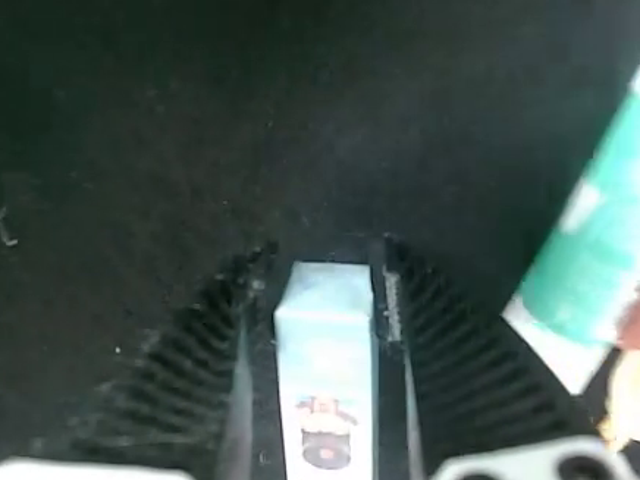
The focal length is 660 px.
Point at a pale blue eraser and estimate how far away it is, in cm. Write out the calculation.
Pixel: (328, 372)
Endpoints: (281, 401), (374, 396)
Size in the image = √((374 - 281)² + (401 - 396)²) = 93 px
Real size ≈ 1.6 cm
Depth = focal length × real size / size in the image = 660 × 1.6 / 93 = 11.4 cm
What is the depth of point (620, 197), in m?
0.12
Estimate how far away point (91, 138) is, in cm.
13.2
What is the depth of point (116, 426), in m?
0.09
